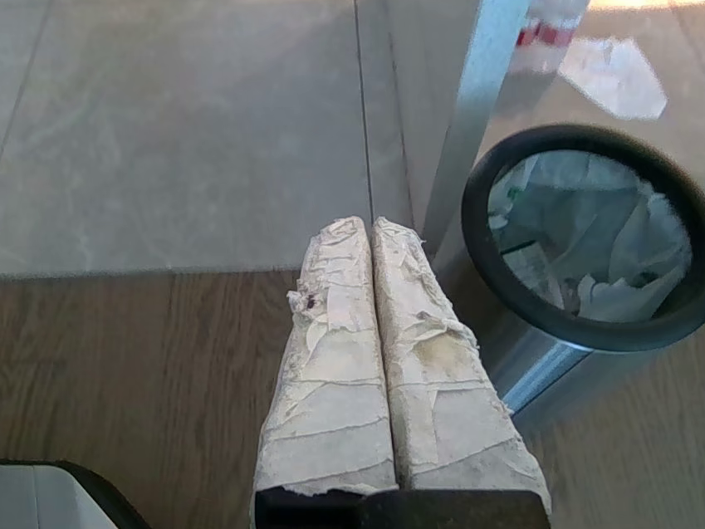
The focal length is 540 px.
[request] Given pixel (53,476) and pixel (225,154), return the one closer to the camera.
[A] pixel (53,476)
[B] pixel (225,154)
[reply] A
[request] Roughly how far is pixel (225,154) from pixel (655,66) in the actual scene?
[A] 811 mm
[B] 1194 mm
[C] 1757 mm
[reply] A
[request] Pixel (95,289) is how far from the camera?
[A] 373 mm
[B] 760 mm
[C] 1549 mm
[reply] B
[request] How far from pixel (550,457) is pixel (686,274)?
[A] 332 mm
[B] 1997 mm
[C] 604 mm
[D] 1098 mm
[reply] A
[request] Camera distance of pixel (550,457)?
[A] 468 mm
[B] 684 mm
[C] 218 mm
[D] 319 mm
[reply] B
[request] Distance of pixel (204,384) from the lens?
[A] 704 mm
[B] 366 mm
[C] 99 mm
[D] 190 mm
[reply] A
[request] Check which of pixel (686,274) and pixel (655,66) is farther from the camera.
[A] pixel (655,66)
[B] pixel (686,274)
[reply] A
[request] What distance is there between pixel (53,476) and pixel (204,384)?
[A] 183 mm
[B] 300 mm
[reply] B
